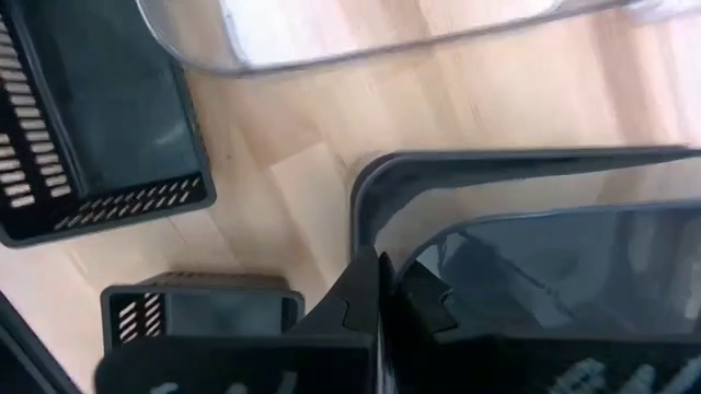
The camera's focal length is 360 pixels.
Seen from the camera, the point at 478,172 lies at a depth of 0.27 metres.
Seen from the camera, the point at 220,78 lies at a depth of 0.24 metres.
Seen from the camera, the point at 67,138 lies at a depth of 0.23 metres.
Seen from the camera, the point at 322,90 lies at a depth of 0.25 metres.
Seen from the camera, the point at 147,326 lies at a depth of 0.23 metres.
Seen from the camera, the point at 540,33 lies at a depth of 0.26 metres.
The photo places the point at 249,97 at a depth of 0.24 metres.
